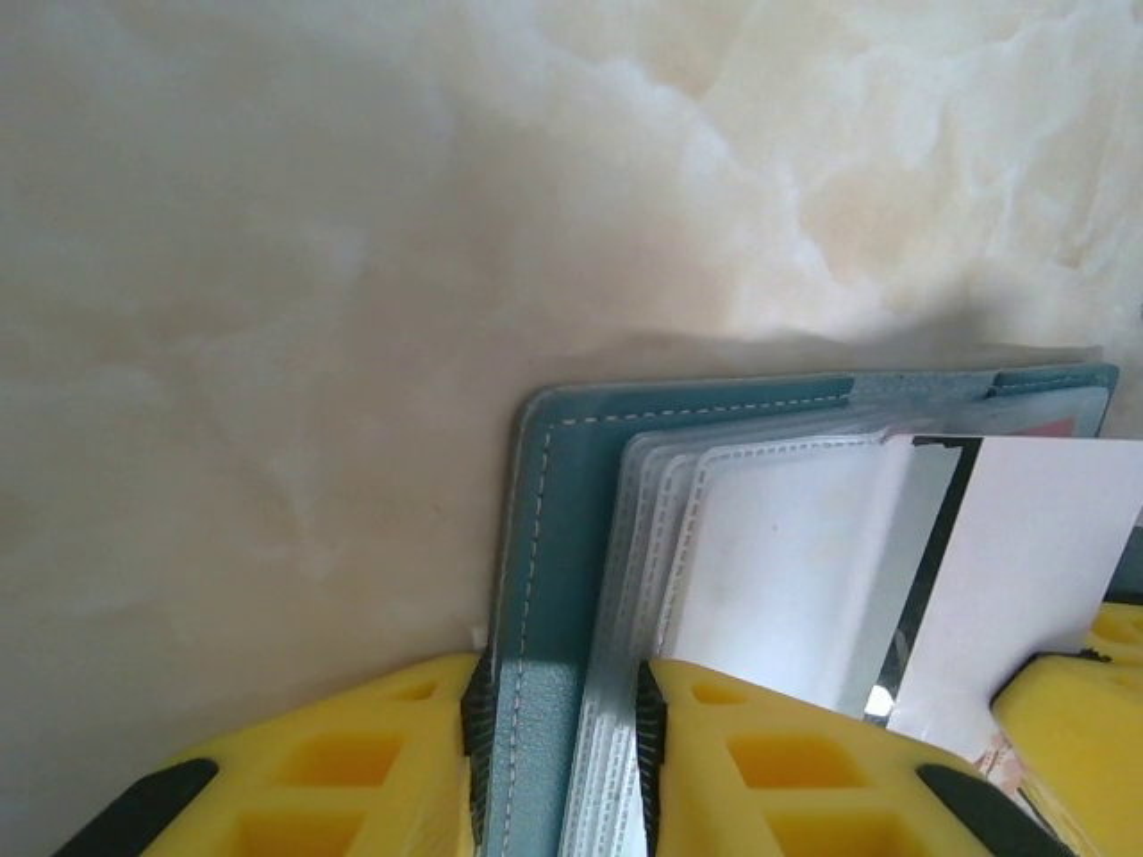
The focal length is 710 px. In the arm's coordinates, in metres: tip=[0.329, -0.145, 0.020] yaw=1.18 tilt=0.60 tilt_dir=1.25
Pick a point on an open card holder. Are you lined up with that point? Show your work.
Open card holder: pixel (542, 536)
Going straight down, the gripper lands at: (565, 690)
Gap right in the image ≈ -0.002 m
Gap up in the image ≈ 0.023 m
Image right, in the arm's axes = (cos(yaw), sin(yaw)) = (cos(1.18), sin(1.18)) = (0.381, 0.925)
Image up, in the arm's axes = (-sin(yaw), cos(yaw)) = (-0.925, 0.381)
Move = gap right * image right + gap up * image up = -0.002 * (0.381, 0.925) + 0.023 * (-0.925, 0.381) = (-0.022, 0.007) m
New position = tip + move = (0.329, -0.145) + (-0.022, 0.007) = (0.307, -0.138) m
Distance to move = sqrt((-0.022)^2 + 0.007^2) = 0.023 m
Lined up (within 0.02 m)? 0.023 >= 0.02, so no
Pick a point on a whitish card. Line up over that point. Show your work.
Whitish card: pixel (1045, 536)
Going straight down, the gripper lands at: (565, 690)
Gap right in the image ≈ 0.080 m
Gap up in the image ≈ 0.007 m
Image right, in the arm's axes = (cos(yaw), sin(yaw)) = (cos(1.18), sin(1.18)) = (0.381, 0.925)
Image up, in the arm's axes = (-sin(yaw), cos(yaw)) = (-0.925, 0.381)
Move = gap right * image right + gap up * image up = 0.080 * (0.381, 0.925) + 0.007 * (-0.925, 0.381) = (0.024, 0.077) m
New position = tip + move = (0.329, -0.145) + (0.024, 0.077) = (0.353, -0.068) m
Distance to move = sqrt(0.024^2 + 0.077^2) = 0.081 m
Lined up before the move (within 0.02 m)? 0.081 >= 0.02, so no
